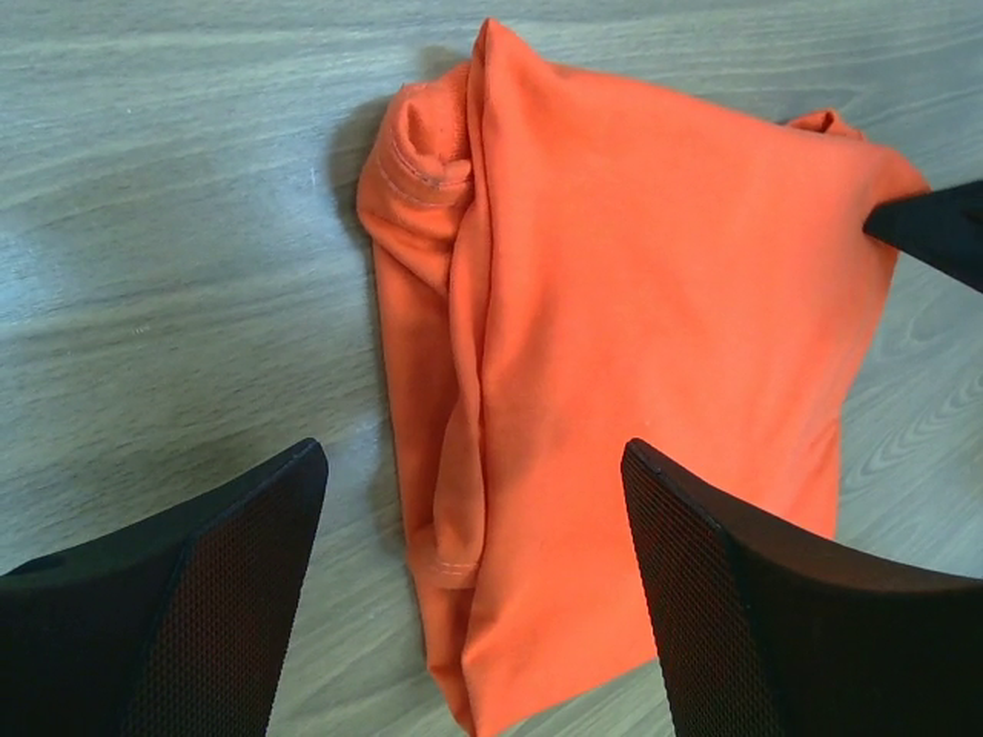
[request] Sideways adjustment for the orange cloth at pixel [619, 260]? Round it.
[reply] 5 cm right
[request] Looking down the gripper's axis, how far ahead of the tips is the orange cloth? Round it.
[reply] about 7 cm
